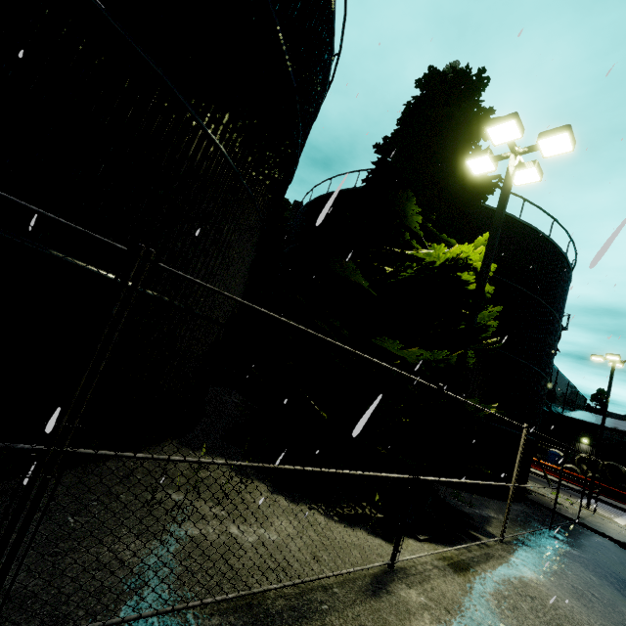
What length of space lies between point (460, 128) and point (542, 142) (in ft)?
11.3

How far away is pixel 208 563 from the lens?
3.88 m

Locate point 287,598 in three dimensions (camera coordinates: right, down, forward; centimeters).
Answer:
(-31, 344, 378)

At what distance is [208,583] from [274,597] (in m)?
0.80

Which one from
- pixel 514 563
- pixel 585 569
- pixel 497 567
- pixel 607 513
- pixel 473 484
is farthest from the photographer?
pixel 607 513

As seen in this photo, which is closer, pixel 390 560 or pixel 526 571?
pixel 390 560

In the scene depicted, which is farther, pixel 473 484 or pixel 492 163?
pixel 473 484

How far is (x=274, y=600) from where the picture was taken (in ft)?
12.1

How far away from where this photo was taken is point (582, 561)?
908 cm

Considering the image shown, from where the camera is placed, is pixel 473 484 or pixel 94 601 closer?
pixel 94 601

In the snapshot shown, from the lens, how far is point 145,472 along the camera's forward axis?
216 inches

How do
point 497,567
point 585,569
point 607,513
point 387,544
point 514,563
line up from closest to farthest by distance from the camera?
point 387,544, point 497,567, point 514,563, point 585,569, point 607,513

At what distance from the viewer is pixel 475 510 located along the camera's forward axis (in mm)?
10586

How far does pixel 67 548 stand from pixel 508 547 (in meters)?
9.73

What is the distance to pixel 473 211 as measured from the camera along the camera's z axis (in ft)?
47.1

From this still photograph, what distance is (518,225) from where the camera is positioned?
1454 cm

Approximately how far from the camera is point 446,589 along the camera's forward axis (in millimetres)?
5254

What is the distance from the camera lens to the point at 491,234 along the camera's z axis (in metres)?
8.09

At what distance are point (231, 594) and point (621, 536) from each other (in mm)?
19510

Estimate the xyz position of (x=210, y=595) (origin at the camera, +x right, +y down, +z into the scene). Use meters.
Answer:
(-1.12, 3.10, 3.43)

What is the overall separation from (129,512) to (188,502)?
0.95 metres

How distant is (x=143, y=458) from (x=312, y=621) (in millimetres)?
2829

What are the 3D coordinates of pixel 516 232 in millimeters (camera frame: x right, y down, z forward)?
(9432, -3732, 14477)
